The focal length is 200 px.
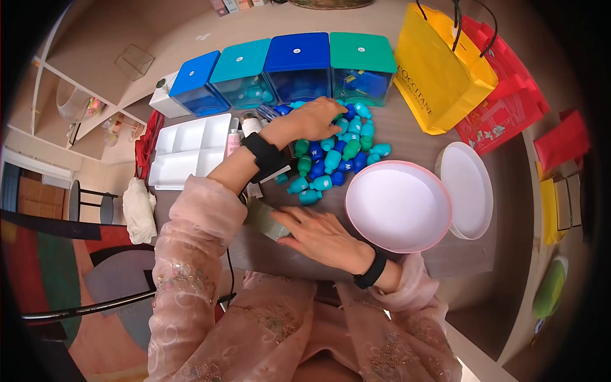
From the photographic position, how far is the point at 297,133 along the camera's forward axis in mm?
256

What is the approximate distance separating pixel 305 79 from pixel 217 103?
0.231 m

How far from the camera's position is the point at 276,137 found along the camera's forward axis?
246 mm

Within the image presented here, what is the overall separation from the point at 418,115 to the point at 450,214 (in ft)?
0.740

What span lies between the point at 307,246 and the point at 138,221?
461 mm

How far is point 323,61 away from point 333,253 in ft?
1.041

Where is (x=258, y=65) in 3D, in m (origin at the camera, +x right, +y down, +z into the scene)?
(-0.075, -0.255, 0.305)

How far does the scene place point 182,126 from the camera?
41.9 centimetres

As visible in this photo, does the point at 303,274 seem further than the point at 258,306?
Yes

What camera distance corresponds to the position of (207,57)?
33.7 centimetres

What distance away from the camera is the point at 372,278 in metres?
0.253

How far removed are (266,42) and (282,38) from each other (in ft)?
0.114

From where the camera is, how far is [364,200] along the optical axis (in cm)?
35.9

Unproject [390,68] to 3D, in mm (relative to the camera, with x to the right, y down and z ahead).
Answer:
(163, -230, 261)

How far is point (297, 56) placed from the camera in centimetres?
29.2

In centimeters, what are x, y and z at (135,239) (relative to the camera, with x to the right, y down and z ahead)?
(-43.1, 10.8, 38.1)

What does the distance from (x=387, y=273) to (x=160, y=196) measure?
56.1 centimetres

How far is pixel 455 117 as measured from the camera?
250 mm

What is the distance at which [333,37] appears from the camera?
0.286 meters
